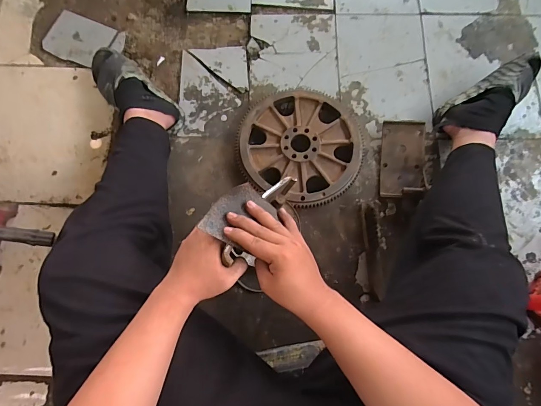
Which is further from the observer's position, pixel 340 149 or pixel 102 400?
pixel 340 149

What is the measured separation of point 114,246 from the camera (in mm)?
517

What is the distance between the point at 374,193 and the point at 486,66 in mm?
469

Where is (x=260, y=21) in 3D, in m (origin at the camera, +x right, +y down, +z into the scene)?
(-0.028, -0.508, 0.937)

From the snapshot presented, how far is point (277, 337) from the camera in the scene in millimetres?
770

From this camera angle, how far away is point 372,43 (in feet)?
3.03

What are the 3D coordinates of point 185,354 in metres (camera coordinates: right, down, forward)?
(-0.121, 0.216, 0.478)

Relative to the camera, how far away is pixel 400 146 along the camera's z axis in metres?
0.84

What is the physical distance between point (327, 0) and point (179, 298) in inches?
35.61

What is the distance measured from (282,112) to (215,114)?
17.7 centimetres

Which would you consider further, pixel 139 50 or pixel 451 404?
pixel 139 50

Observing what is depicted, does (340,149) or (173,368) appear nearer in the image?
(173,368)

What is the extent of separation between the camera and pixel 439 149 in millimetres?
873

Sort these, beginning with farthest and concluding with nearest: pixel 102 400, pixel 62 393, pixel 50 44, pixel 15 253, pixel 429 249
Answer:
pixel 50 44, pixel 15 253, pixel 429 249, pixel 62 393, pixel 102 400

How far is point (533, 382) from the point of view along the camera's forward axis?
0.72 m

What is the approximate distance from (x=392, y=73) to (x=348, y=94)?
0.14m

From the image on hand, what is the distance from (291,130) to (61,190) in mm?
600

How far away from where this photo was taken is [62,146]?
0.86m

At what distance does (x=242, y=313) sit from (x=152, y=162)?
15.65 inches

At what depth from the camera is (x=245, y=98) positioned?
0.90 metres

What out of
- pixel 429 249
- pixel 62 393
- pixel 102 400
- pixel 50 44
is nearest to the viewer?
pixel 102 400

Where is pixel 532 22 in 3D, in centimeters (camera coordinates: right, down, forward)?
(72.0, -49.6, 91.9)

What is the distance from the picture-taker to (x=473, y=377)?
451mm
